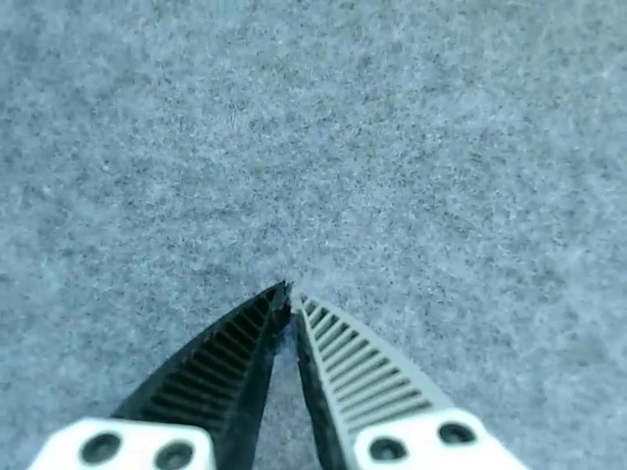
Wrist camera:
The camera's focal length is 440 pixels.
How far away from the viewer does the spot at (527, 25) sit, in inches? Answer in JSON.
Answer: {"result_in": 5.4}
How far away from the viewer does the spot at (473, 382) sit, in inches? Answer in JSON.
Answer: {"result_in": 5.0}
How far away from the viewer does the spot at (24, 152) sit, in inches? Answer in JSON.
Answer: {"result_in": 5.5}
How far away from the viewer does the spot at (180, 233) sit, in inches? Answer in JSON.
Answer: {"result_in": 5.4}
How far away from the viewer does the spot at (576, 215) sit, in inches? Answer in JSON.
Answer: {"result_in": 5.2}
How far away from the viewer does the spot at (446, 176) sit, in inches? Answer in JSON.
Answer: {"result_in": 5.3}
